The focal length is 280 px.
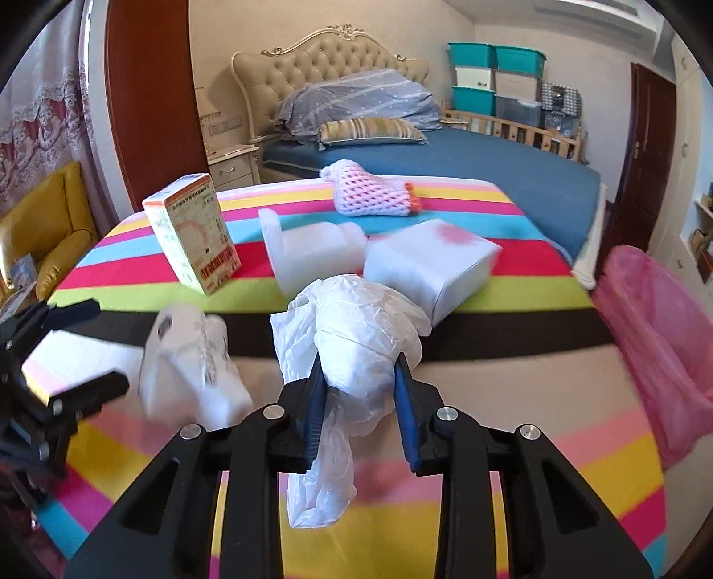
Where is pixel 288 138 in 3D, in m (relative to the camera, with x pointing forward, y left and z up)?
(1.568, 0.475, 1.030)

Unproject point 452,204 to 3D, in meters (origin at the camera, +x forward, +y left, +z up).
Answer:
(0.339, -0.124, 0.120)

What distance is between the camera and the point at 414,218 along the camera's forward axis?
31.1 cm

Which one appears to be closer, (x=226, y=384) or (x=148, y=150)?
(x=226, y=384)

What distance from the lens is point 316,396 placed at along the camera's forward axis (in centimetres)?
8.9

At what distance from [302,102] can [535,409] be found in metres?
1.827

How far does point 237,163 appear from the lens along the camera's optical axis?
1454mm

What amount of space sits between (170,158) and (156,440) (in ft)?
2.622

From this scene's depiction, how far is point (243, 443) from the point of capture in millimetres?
61

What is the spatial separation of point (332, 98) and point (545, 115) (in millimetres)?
2375

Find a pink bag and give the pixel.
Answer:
[655,338]

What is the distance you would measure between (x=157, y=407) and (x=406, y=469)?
13.4 cm

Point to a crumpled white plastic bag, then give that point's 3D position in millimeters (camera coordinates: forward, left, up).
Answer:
[356,329], at (108, 1, -14)

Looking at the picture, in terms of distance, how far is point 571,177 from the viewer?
100.9 cm

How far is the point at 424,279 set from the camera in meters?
0.172

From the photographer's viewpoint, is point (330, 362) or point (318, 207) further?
point (318, 207)

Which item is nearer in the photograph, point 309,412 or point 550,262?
point 309,412

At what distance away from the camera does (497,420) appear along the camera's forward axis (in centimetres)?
13.0

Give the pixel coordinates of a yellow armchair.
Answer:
[53,222]

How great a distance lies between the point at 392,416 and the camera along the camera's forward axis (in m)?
0.141
